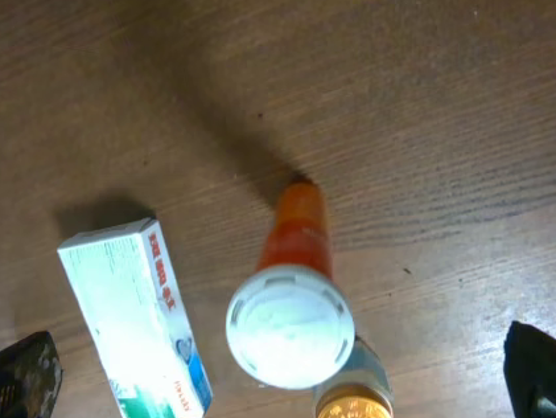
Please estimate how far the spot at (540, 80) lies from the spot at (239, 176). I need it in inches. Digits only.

6.5

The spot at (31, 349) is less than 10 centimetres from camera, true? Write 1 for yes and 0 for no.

1

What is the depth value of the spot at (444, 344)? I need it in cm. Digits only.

26.1

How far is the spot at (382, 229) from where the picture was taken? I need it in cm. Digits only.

24.7

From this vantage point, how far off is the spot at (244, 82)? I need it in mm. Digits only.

233

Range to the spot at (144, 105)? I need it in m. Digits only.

0.240

